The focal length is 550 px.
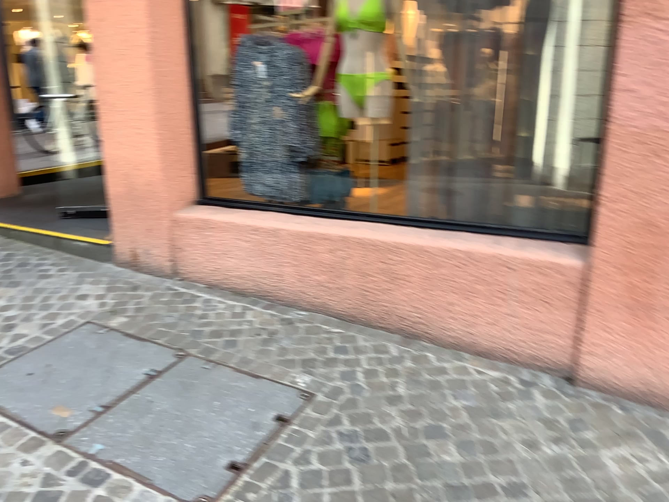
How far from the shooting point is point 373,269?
9.37 ft

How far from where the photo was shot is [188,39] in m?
3.29

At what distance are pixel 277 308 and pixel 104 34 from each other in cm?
193

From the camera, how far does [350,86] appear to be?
320 centimetres

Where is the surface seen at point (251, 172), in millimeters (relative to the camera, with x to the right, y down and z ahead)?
(-523, -527, 3715)

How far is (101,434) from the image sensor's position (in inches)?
83.6

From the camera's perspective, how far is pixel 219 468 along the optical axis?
1945 mm

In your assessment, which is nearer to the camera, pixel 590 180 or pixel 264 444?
pixel 264 444

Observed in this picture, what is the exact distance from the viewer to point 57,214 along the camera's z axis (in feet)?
14.9

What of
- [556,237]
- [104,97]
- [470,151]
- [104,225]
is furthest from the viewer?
[104,225]

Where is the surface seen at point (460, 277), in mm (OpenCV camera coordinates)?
(623, 123, 2637)

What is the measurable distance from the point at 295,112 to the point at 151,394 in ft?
6.63

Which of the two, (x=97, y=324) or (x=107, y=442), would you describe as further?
(x=97, y=324)

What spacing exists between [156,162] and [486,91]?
6.29 ft

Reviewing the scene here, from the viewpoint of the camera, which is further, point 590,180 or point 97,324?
point 97,324

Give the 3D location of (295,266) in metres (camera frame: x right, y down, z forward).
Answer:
(-0.19, 0.09, 3.09)

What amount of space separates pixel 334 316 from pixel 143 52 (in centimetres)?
186

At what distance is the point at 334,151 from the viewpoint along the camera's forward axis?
13.1 feet

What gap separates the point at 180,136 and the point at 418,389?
2.07 metres

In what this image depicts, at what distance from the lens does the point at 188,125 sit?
3.43 meters

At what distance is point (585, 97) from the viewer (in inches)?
103

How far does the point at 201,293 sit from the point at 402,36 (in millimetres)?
1869

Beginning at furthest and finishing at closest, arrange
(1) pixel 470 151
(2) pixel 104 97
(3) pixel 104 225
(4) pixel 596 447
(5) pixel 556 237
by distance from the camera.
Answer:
(3) pixel 104 225
(2) pixel 104 97
(1) pixel 470 151
(5) pixel 556 237
(4) pixel 596 447
